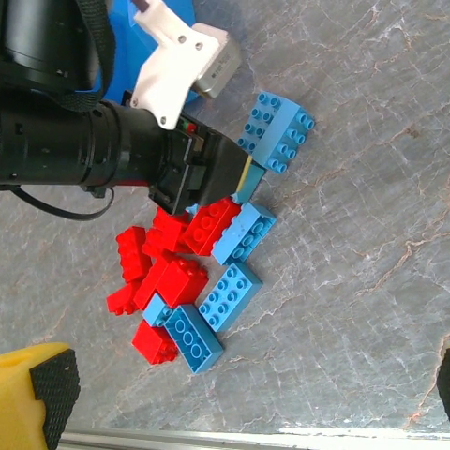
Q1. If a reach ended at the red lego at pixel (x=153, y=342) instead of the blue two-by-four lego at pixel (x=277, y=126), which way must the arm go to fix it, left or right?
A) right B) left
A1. A) right

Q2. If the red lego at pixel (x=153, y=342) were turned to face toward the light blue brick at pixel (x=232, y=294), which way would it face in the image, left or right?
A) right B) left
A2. A) right

